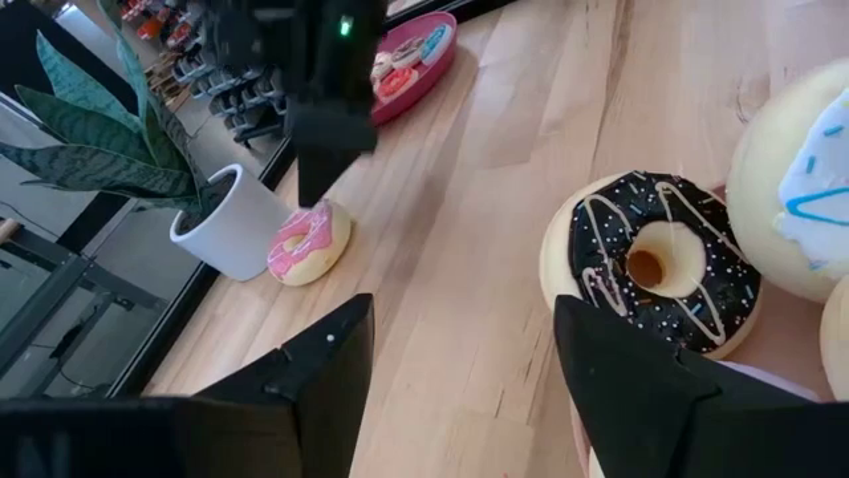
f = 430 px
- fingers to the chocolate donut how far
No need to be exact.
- 10 cm
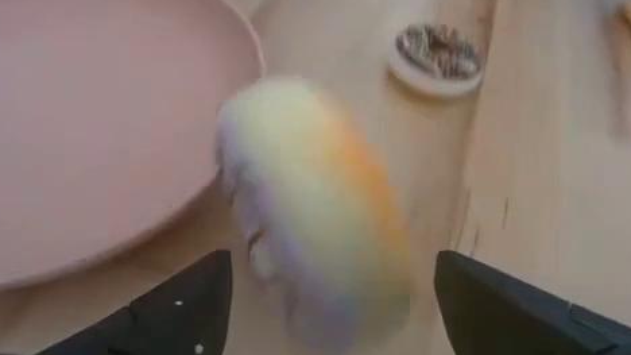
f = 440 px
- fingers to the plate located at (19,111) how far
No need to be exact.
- 17 cm
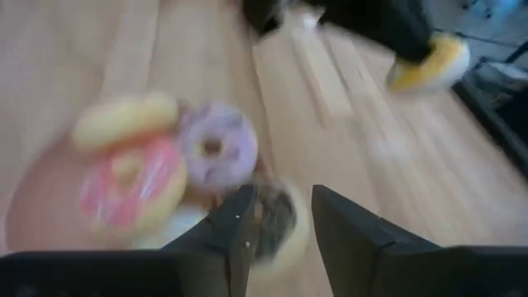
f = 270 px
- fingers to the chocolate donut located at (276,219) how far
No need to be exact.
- 7 cm
